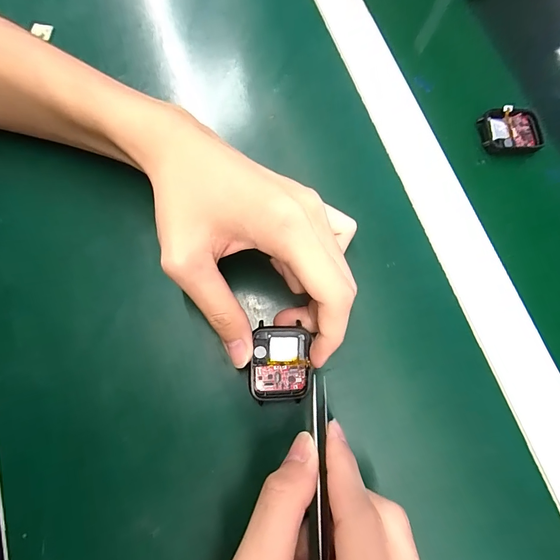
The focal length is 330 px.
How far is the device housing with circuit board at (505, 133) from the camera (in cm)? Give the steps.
Edges: (477, 129), (541, 130)
Real span ≈ 5.1 cm
Apparent span = √((541 - 477)² + (130 - 129)²) = 64 px
Depth = focal length × real span / apparent span = 330 × 5.1 / 64 = 26.3 cm
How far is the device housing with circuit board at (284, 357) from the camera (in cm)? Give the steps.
Edges: (261, 321), (261, 404)
Real span ≈ 5.0 cm
Apparent span = 404 - 321 = 83 px
Depth = focal length × real span / apparent span = 330 × 5.0 / 83 = 19.9 cm
